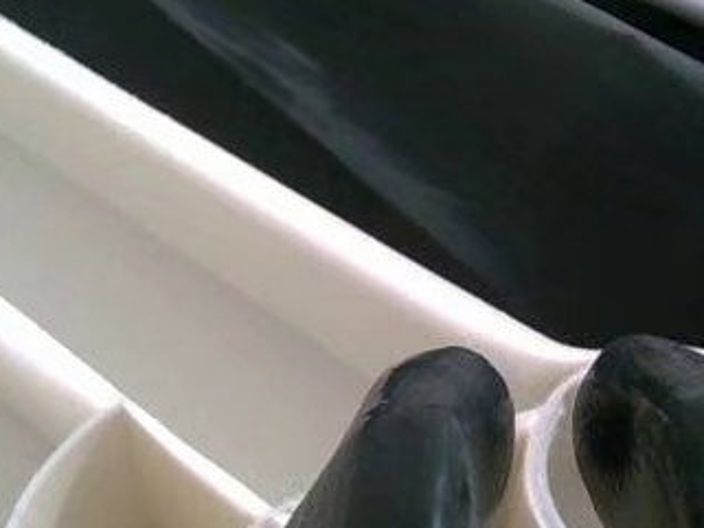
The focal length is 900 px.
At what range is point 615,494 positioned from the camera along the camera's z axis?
0.271 ft

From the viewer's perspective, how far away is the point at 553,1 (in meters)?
0.35

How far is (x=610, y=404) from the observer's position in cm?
8.3

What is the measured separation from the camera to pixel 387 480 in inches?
2.65

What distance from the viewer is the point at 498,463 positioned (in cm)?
8.8

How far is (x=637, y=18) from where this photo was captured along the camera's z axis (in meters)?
0.36

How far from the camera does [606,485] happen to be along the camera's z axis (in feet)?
0.28

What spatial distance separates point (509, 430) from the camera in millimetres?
95
